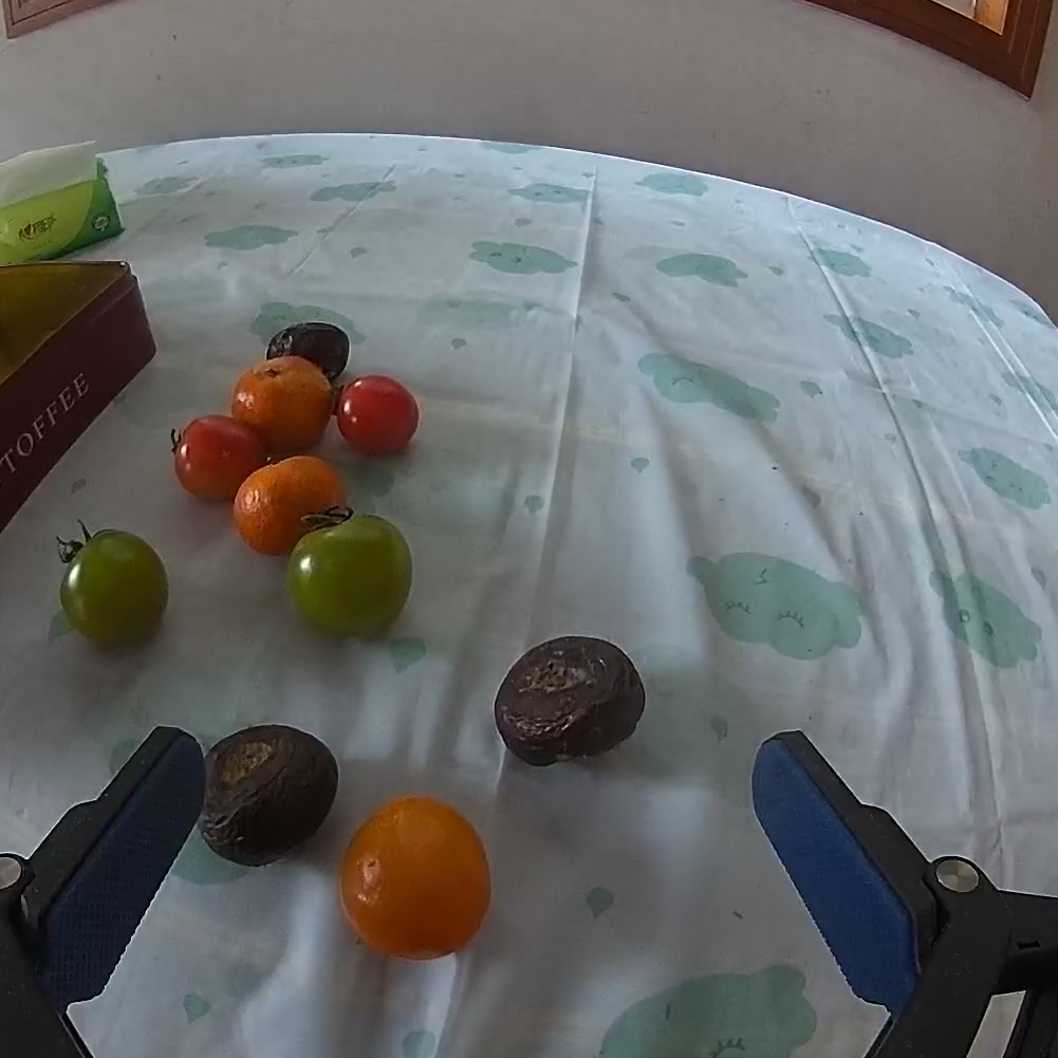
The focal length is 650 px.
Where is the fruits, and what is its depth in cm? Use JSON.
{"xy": [304, 484], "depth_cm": 20.1}
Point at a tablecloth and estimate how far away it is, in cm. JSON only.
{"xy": [842, 419], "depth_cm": 28.7}
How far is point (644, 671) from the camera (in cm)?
19.7
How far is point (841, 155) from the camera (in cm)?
62.4
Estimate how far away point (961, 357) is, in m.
0.350
